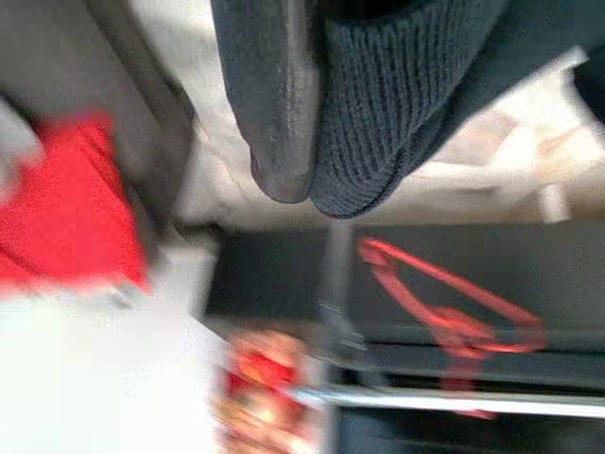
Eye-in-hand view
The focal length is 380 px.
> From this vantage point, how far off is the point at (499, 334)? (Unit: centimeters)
About 96.5 cm.
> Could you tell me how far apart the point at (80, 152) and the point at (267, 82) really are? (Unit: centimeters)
About 73.4 cm.
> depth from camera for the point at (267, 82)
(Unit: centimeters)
About 8.5 cm.
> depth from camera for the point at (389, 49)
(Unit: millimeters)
About 72 mm.
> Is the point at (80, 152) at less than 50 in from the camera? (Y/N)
Y.
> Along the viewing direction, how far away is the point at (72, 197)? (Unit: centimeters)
About 71.5 cm.
